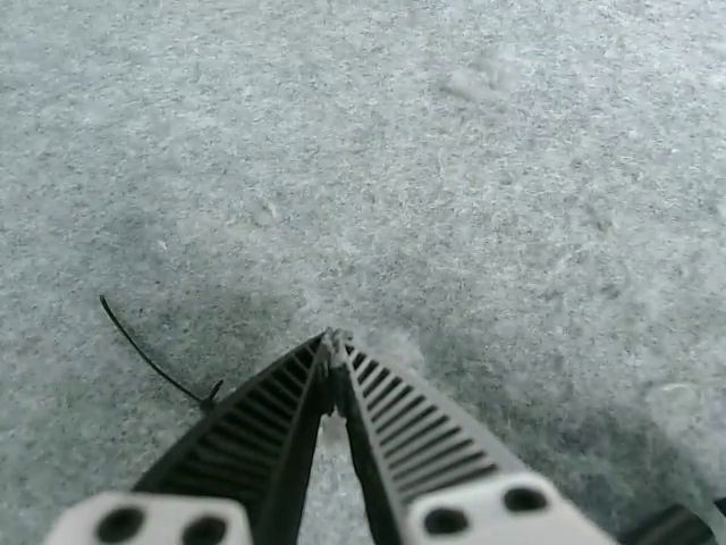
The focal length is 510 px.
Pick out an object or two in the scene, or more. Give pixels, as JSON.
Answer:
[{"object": "thin black cable tie", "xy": [149, 358]}]

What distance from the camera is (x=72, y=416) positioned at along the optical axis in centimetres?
20.7

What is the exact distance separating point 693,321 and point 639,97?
13.9 cm

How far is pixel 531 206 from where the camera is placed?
253mm

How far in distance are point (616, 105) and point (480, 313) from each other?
15.6cm

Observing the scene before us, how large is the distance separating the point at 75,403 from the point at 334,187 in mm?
150

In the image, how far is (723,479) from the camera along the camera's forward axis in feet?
0.624

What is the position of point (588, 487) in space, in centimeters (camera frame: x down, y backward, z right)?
(8.0, -19.0, 8.3)

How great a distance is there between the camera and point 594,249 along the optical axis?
0.241m

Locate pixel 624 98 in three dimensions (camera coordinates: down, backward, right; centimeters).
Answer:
(-9.7, -28.9, 14.7)

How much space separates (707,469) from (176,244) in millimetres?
243

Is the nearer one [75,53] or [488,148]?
[488,148]

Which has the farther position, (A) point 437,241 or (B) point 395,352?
(A) point 437,241

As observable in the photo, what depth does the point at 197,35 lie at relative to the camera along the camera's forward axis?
0.323 m

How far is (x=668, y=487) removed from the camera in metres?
0.189

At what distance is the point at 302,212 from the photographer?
0.834 ft

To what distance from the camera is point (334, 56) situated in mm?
312

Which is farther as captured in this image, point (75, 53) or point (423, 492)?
point (75, 53)
